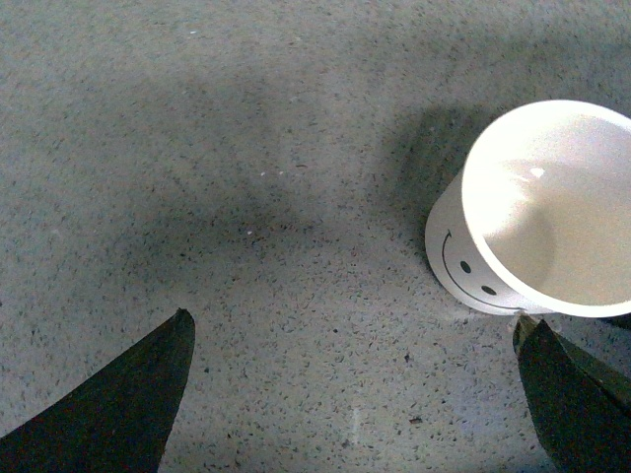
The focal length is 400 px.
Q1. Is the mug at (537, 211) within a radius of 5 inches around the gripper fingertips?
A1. Nope

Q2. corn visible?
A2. Nope

